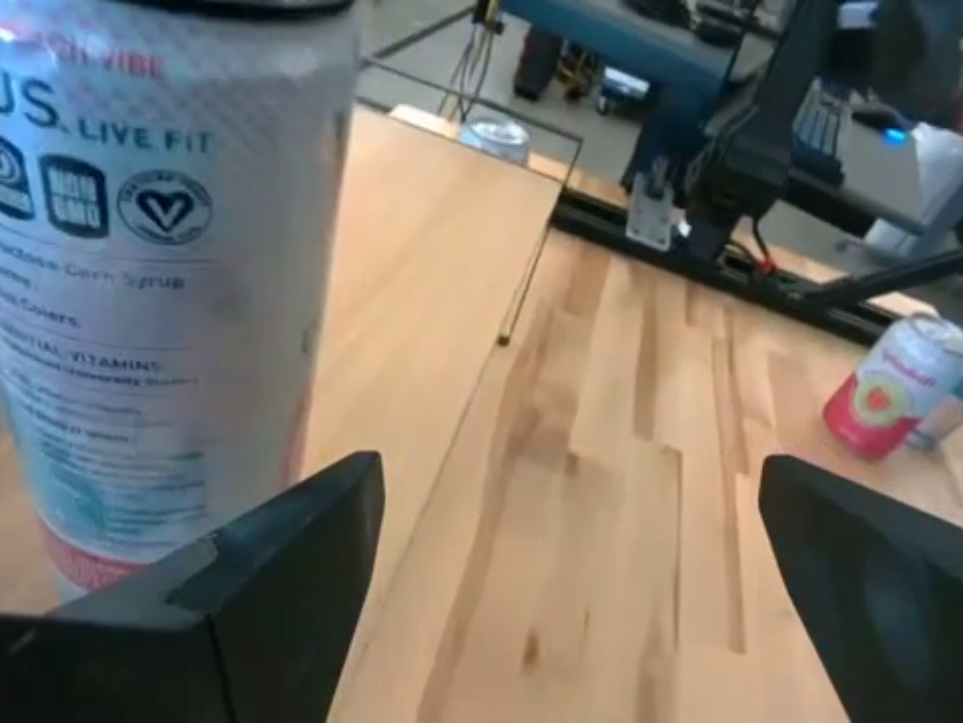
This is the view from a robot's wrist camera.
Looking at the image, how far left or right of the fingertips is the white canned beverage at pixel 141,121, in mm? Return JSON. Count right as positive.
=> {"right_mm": -53}
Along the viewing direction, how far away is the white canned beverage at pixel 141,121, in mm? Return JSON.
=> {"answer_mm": 75}
